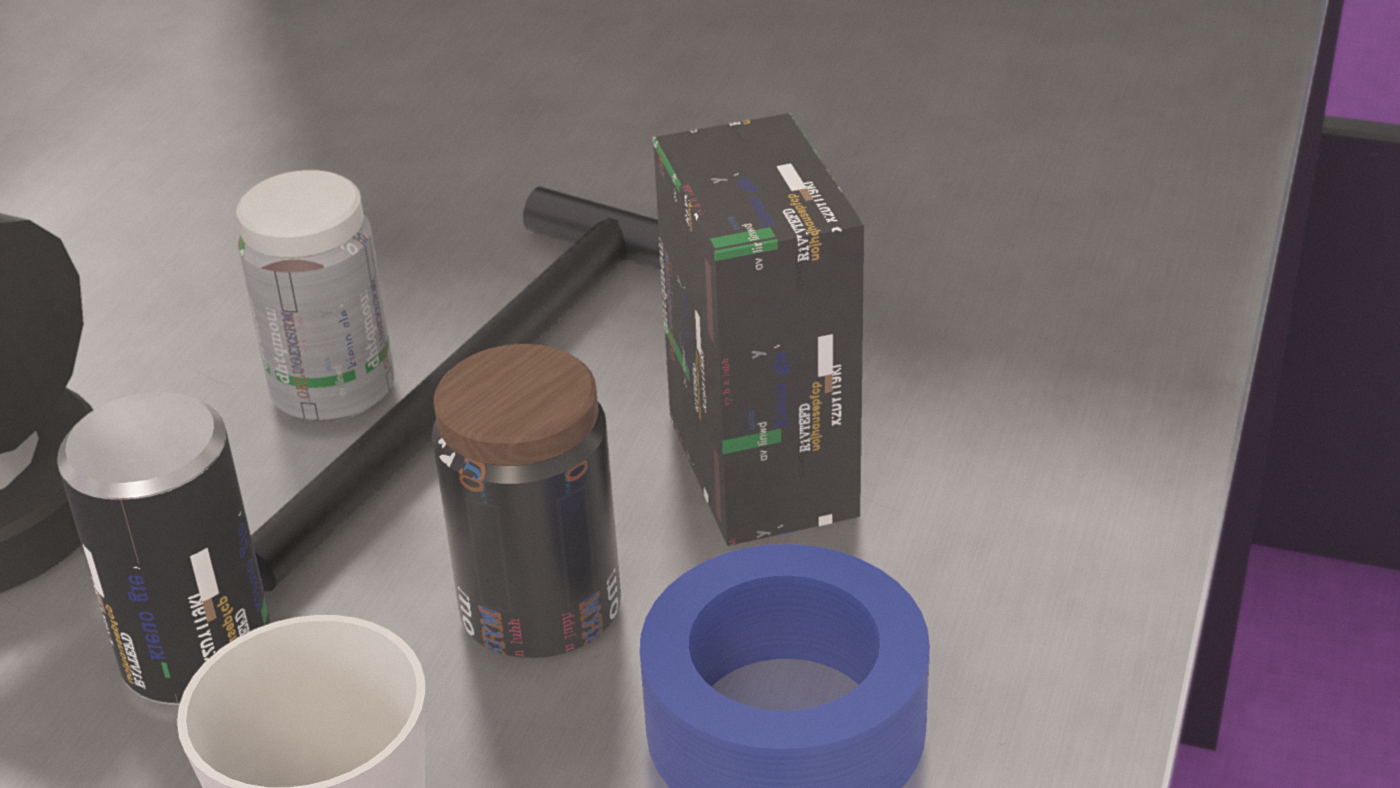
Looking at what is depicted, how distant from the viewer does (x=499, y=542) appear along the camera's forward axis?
81.5 cm

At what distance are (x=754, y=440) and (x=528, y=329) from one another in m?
0.189

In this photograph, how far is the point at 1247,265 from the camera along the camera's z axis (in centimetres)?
107.7

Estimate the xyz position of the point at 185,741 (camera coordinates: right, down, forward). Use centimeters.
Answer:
(-17.6, 11.9, 68.7)

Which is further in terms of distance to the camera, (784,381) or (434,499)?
(434,499)

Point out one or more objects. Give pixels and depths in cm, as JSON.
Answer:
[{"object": "box", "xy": [762, 325], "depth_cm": 84.5}, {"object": "hammer", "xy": [414, 415], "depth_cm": 96.2}]

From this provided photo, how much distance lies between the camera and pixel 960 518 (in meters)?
0.923

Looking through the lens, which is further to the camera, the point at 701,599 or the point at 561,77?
the point at 561,77

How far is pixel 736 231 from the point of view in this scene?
0.827 meters

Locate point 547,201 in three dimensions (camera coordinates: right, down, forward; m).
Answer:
(-0.084, -0.106, 1.109)

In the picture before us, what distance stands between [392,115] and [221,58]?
5.84 inches

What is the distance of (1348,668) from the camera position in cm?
198.0

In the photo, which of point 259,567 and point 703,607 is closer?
point 703,607

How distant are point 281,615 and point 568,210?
0.313 meters

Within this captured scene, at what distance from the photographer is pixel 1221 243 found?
1095 mm

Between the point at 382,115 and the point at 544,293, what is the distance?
0.870ft

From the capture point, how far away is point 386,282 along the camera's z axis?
1096mm

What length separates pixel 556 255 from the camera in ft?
3.646
